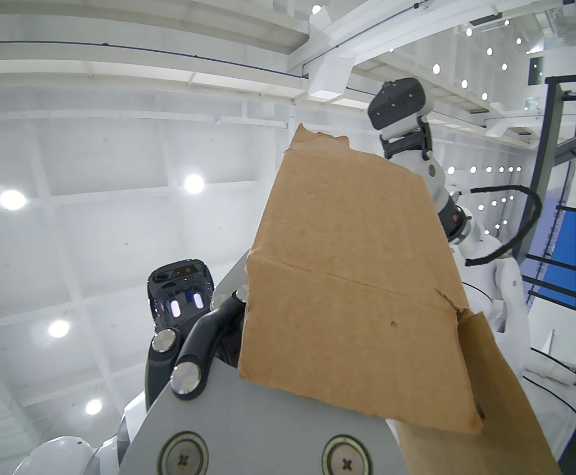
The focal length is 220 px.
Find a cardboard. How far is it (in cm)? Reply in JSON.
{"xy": [351, 319], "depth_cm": 6.8}
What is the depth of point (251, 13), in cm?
278.2
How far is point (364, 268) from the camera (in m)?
0.077
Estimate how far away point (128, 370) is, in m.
3.950
